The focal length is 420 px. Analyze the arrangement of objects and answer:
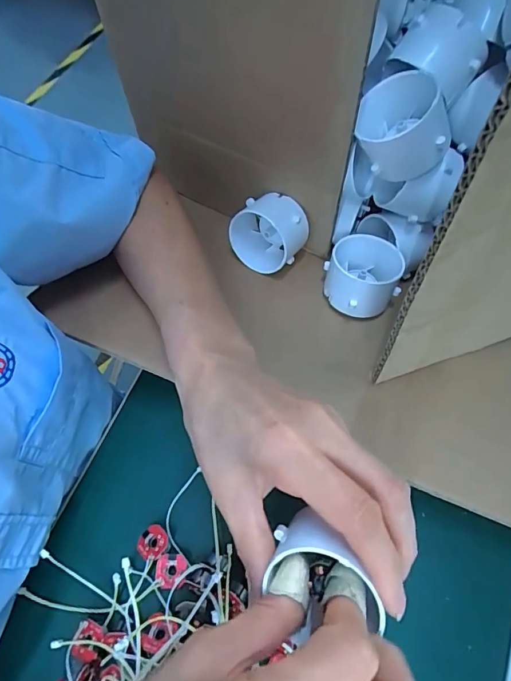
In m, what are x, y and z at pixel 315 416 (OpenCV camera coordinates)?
(0.026, 0.033, 0.185)

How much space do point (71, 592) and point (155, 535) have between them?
6.6 centimetres

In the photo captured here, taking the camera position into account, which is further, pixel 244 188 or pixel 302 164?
pixel 244 188

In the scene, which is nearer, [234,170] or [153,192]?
[153,192]

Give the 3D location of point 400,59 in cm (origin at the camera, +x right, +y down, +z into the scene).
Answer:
(8.4, -16.2, 24.2)

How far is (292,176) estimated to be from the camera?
29.7 centimetres

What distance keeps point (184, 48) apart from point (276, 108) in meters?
0.064

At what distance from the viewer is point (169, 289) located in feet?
0.823

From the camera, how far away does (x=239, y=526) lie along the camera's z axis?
193 millimetres

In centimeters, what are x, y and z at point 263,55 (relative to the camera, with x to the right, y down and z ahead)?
(0.4, -13.7, 20.2)

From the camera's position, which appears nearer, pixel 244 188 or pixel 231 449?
pixel 231 449

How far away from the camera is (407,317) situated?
0.673 feet

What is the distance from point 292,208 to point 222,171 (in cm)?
7.4

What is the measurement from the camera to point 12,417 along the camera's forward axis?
0.214 meters

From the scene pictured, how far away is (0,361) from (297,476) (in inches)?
6.26

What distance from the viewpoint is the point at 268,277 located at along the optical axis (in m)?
0.326

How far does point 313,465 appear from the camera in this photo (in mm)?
165

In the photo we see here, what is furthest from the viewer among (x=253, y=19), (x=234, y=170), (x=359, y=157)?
(x=234, y=170)

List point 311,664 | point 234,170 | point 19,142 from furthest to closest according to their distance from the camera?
point 234,170 > point 19,142 > point 311,664

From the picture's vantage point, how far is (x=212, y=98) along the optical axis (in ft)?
0.900

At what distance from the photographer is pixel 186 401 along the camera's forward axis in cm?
22.2

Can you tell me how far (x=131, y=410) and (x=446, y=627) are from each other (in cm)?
26.1

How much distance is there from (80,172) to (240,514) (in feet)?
0.707
